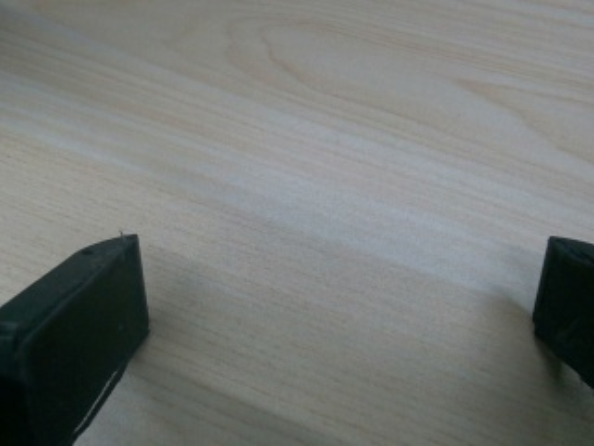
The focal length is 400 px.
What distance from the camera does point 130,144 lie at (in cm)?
12.2

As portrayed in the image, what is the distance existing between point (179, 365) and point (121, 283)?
0.105ft

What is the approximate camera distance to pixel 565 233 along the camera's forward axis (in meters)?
0.11

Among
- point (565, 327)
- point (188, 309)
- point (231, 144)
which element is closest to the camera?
point (565, 327)

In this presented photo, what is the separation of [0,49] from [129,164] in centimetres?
7.3

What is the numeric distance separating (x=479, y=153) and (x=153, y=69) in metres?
0.11

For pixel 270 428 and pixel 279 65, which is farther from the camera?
pixel 279 65

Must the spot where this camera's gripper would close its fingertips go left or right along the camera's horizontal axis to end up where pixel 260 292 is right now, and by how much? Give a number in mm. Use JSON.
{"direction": "left", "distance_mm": 20}

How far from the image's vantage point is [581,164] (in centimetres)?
11.7

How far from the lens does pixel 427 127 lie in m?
0.12

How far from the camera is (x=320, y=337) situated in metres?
0.10

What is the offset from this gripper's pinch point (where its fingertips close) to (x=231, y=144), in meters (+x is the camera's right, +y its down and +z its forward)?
(-0.031, -0.030, 0.010)

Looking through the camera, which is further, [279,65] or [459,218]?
[279,65]

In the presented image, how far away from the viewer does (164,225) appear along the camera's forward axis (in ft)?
0.36

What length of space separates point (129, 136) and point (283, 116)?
1.87 inches

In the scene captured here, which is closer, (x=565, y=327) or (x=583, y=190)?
(x=565, y=327)

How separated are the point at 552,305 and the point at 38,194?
131 mm

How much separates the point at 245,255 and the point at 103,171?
51 millimetres

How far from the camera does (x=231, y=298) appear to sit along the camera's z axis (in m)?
0.10

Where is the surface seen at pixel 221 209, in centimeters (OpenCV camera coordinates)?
(-2.1, -0.4, 11.2)

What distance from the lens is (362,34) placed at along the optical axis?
5.65 inches

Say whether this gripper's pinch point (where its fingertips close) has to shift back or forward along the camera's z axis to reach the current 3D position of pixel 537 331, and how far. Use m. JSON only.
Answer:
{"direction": "back", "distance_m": 0.019}

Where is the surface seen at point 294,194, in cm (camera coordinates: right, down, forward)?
(-0.1, -0.8, 11.4)

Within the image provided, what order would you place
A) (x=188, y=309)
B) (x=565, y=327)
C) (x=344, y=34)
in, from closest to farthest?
1. (x=565, y=327)
2. (x=188, y=309)
3. (x=344, y=34)

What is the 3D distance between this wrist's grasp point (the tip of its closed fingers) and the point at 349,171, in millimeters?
22

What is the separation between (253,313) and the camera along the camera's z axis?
0.323 ft

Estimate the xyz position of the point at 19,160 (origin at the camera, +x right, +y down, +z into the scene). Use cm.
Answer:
(-8.2, -1.8, 12.0)
